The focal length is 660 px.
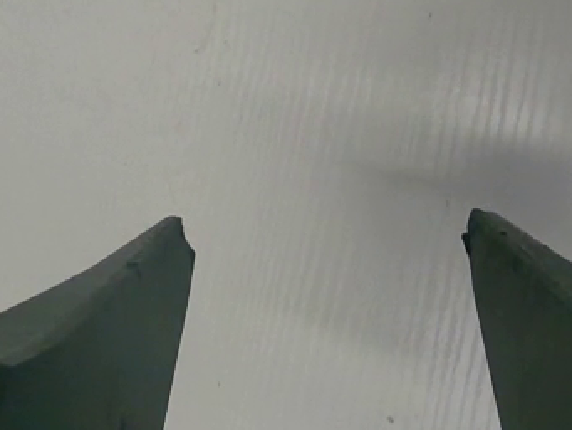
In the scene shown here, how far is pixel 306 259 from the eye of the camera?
0.26 m

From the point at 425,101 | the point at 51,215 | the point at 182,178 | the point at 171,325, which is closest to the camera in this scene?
the point at 171,325

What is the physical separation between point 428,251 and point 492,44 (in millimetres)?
79

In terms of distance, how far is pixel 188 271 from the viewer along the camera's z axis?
0.497ft

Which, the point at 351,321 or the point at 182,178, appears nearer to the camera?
the point at 351,321

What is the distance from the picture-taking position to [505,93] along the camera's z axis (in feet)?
0.74

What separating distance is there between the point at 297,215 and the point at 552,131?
0.335 feet

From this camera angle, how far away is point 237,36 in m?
0.26

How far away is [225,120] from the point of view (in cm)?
27.1

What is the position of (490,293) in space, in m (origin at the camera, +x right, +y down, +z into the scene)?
(0.041, 0.015, 0.131)

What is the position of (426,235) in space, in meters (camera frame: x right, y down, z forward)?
(0.053, 0.007, 0.243)

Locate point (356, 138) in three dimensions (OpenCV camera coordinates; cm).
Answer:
(2.7, -3.0, 24.9)

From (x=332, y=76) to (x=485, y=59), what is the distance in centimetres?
5.8

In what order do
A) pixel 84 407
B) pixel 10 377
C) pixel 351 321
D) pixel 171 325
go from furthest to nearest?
pixel 351 321 > pixel 171 325 > pixel 84 407 > pixel 10 377

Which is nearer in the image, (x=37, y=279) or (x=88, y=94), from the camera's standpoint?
(x=88, y=94)

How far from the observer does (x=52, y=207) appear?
0.31 metres

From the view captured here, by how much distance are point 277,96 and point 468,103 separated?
0.08 meters

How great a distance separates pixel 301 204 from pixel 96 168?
0.10m

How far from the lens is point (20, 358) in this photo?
77mm

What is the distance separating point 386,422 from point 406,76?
0.13 m

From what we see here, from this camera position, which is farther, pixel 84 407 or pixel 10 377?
pixel 84 407

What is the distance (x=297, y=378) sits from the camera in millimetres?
273

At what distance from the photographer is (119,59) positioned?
28.8 cm
